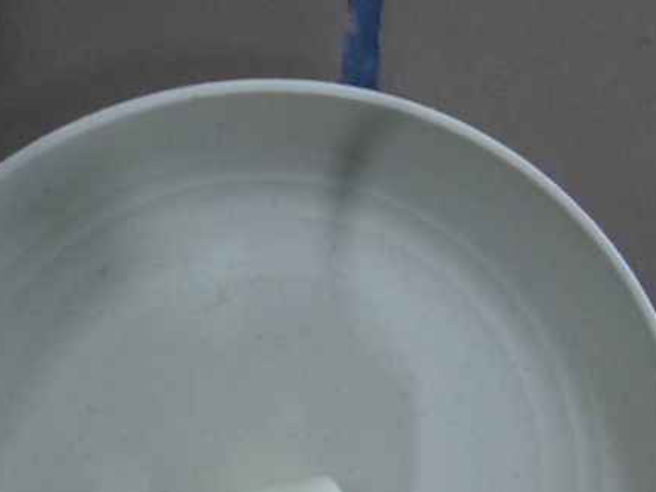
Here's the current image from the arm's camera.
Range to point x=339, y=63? 19.7 centimeters.
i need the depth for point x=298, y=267 19.1 centimeters.
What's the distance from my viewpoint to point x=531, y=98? 20.3 centimeters.
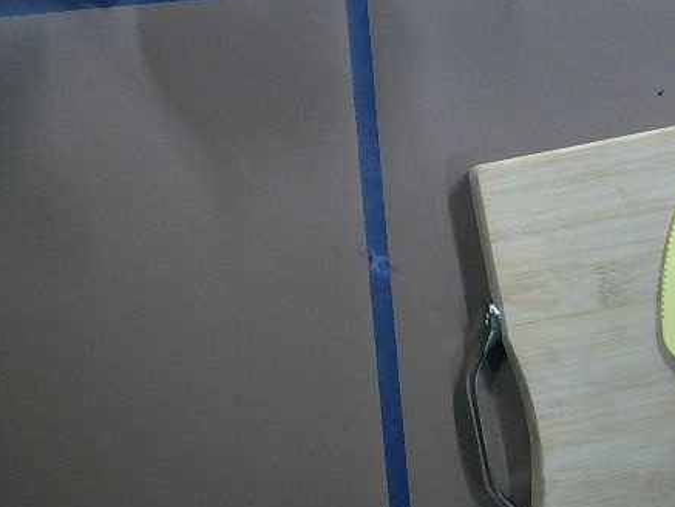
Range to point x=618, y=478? 31.7 centimeters.
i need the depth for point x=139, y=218 32.7 centimeters.
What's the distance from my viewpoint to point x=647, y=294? 31.4 centimeters.
